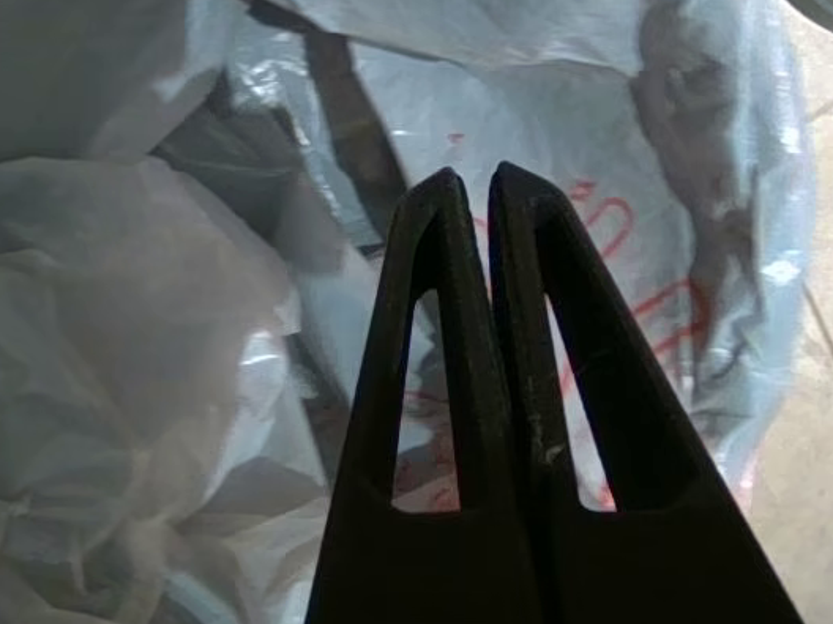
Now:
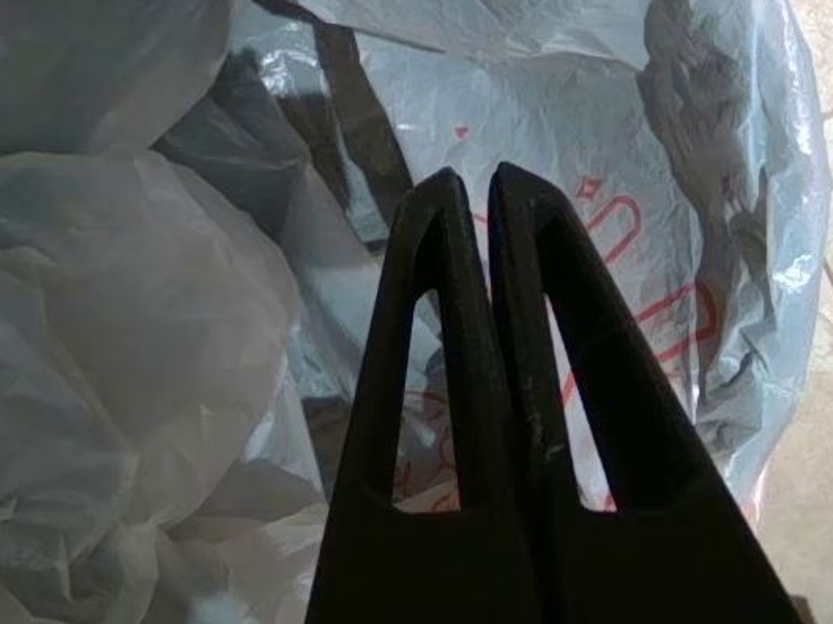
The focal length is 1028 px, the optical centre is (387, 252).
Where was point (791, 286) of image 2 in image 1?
[780, 279]
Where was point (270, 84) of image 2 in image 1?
[261, 93]
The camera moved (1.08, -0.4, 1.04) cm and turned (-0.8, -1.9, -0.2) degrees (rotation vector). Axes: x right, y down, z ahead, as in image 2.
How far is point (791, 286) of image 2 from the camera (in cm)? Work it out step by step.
In image 1: (780, 279)
Lens distortion: small
Without the rotation = (780, 279) rotated by (0.8, 1.9, 0.2) degrees = (819, 266)
Disparity in x = 819 - 791 = 28 px
Pixels from centre = 819 - 387 = 432 px
Depth = (focal length · move right - pixels from centre · move ahead) / disparity = (1028 · 1.08 - 432 · 1.04) / 28 = (1110.24 - 449.28) / 28 = 660.96 / 28 = 23.6 cm
